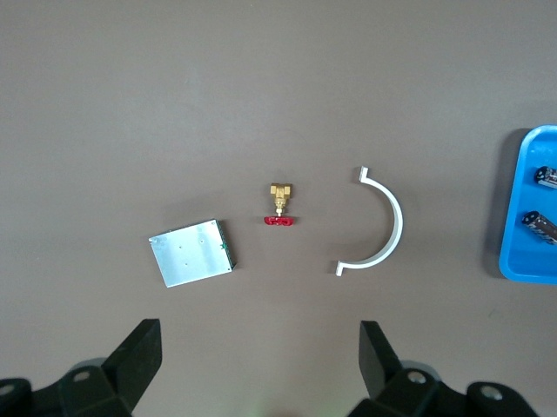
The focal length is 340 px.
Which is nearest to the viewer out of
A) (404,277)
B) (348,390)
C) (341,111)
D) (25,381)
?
(25,381)

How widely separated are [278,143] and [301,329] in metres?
0.357

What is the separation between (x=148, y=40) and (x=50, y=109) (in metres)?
0.223

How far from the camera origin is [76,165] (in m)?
0.626

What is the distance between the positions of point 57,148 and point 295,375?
0.634 metres

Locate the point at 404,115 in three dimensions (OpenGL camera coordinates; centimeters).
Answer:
(20.9, 16.4, -57.1)

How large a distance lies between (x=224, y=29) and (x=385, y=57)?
0.272 m

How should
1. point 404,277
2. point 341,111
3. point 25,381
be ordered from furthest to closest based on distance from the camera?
point 404,277 > point 341,111 > point 25,381

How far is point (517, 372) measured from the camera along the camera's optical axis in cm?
63.9

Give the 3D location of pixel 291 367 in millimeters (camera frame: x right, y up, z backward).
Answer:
(20, -312, -671)

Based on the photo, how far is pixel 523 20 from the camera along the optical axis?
1.744ft

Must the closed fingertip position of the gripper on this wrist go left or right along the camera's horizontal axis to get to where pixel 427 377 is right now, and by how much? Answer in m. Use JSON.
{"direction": "right", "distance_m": 0.056}

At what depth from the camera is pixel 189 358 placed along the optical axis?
2.241 ft

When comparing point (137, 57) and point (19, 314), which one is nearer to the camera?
point (137, 57)

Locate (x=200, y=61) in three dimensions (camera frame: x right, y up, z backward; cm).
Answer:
(-13.9, 26.0, -57.7)

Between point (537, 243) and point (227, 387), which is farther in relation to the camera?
point (227, 387)

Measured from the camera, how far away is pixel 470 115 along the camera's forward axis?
1.846 ft

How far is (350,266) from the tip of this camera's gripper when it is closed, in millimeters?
456

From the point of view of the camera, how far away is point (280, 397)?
68.5cm

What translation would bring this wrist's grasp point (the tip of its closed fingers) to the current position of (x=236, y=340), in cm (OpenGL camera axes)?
(-7.9, -19.3, -50.5)

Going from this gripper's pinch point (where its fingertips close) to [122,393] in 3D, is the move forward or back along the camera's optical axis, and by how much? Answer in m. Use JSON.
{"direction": "back", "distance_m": 0.047}

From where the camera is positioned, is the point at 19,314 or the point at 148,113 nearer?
the point at 148,113

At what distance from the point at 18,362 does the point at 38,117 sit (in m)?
0.515

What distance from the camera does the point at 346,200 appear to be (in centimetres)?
60.4

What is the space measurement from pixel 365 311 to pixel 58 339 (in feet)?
2.063

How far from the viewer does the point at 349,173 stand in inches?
23.41

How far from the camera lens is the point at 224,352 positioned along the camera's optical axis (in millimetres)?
675
